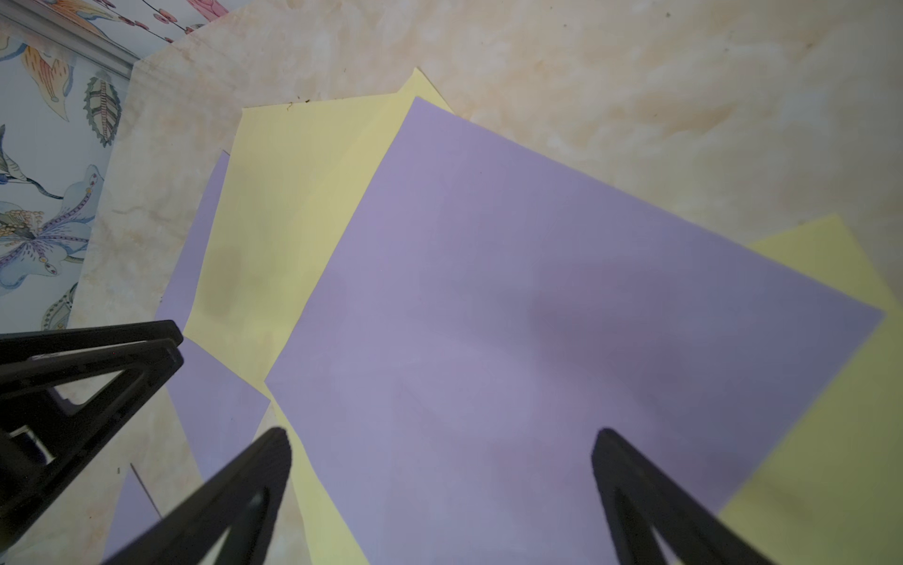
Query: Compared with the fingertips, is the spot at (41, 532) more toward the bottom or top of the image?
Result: bottom
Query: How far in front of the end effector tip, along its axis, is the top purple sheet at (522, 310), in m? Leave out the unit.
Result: 0.054
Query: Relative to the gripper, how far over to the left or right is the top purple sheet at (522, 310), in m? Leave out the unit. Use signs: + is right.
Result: +0.034
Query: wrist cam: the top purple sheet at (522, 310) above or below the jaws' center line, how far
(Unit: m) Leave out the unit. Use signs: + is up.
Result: +0.013
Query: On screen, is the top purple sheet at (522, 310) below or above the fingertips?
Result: above
